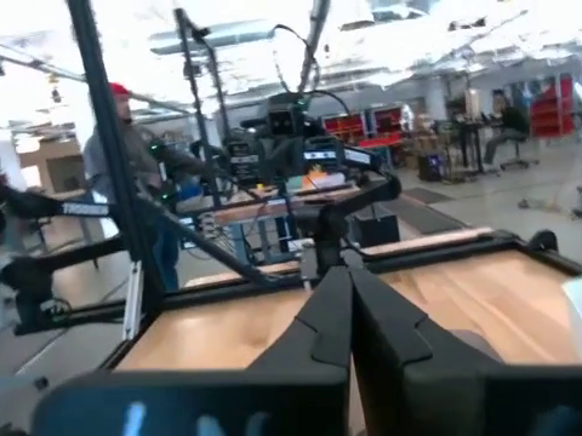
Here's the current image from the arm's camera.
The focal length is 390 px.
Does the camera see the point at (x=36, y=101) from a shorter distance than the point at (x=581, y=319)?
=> no
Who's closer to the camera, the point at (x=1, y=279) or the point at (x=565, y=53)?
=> point at (x=1, y=279)
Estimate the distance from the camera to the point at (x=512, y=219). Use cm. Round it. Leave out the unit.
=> 364
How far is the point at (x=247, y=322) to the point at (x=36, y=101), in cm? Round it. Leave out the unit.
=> 539
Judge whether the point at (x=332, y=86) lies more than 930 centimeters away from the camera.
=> no
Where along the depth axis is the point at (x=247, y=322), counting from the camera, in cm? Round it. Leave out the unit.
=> 67
